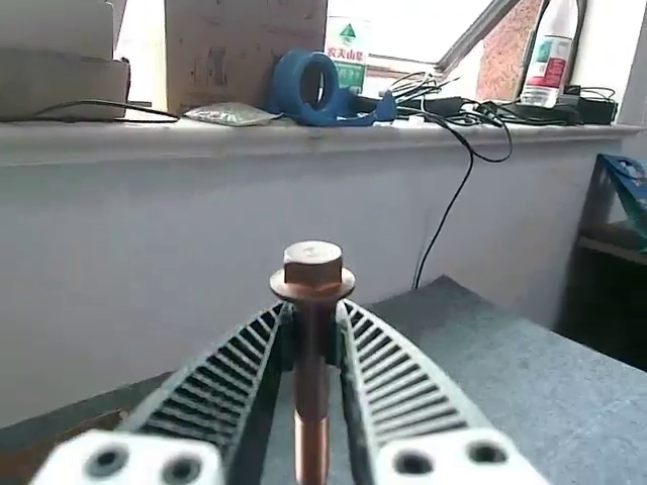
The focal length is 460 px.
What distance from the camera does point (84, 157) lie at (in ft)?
1.156

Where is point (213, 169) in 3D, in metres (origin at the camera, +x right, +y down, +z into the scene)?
(-0.103, -0.068, 0.461)

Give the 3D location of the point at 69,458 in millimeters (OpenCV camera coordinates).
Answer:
(-37, 33, 68)

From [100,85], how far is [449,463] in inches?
15.16

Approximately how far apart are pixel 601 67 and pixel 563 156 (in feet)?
0.971

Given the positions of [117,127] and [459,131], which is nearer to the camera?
[117,127]

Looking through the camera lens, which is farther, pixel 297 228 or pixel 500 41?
pixel 500 41

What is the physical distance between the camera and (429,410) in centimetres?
8.1

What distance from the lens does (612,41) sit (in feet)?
3.347

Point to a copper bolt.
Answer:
(311,349)

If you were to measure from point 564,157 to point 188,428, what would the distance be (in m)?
1.019

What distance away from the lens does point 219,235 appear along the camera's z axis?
49.4cm

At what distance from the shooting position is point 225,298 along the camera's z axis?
1.738ft

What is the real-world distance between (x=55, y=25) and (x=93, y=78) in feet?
0.140

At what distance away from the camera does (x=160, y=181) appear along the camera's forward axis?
1.405 ft

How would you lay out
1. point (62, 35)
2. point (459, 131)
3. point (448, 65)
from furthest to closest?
point (448, 65), point (459, 131), point (62, 35)

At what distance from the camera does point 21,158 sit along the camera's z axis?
32.4 cm

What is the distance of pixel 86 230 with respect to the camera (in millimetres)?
399
